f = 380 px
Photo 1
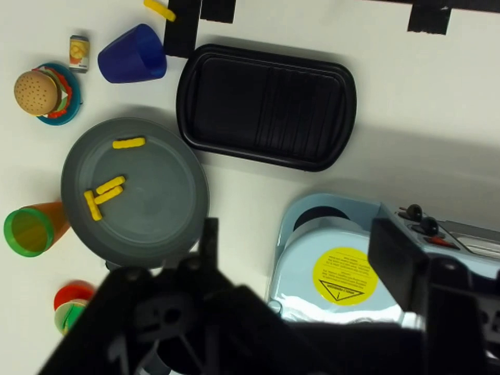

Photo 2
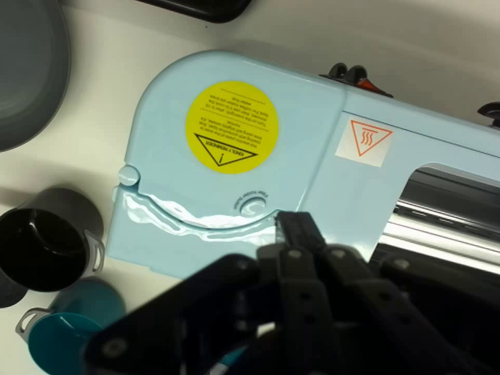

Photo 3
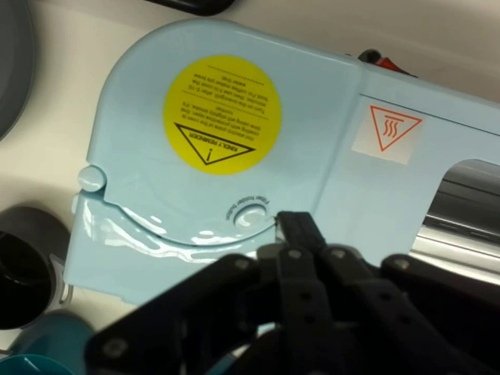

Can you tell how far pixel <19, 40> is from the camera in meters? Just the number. 0.371
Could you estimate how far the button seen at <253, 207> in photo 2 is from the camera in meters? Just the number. 0.280
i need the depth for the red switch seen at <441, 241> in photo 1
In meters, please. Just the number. 0.410
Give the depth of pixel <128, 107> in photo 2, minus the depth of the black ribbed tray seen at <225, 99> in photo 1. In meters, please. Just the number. -0.115
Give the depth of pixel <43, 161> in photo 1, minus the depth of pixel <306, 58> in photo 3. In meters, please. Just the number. 0.435
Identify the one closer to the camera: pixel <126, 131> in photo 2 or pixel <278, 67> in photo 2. pixel <278, 67> in photo 2
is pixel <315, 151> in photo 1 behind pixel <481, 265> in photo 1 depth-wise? yes
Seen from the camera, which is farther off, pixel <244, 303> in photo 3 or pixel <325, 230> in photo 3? pixel <325, 230> in photo 3
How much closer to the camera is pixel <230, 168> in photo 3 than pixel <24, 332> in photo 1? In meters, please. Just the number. 0.523
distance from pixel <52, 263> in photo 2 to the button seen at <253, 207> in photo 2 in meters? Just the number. 0.359
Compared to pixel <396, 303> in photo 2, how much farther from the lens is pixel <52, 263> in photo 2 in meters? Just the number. 0.403
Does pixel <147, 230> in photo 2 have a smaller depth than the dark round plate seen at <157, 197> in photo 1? yes
